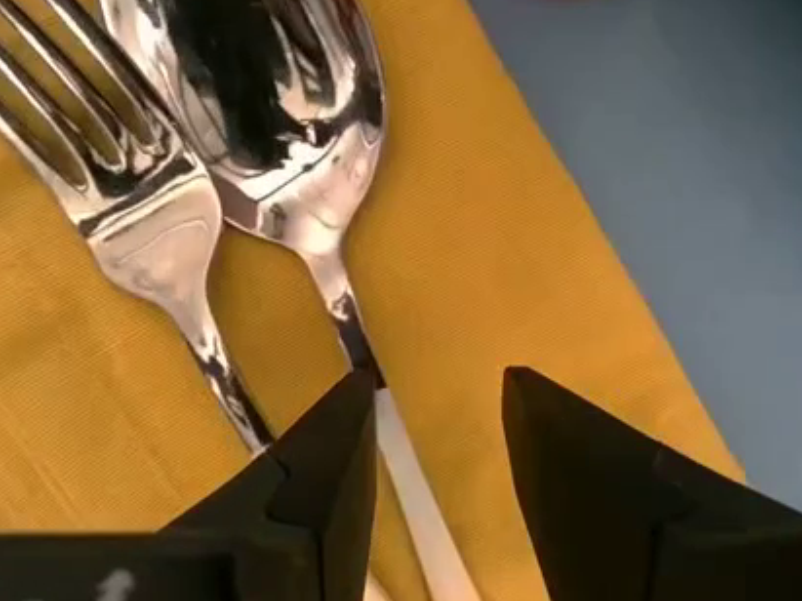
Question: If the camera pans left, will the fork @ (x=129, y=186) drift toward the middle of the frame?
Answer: Yes

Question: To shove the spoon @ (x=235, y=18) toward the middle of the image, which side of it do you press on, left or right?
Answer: Left

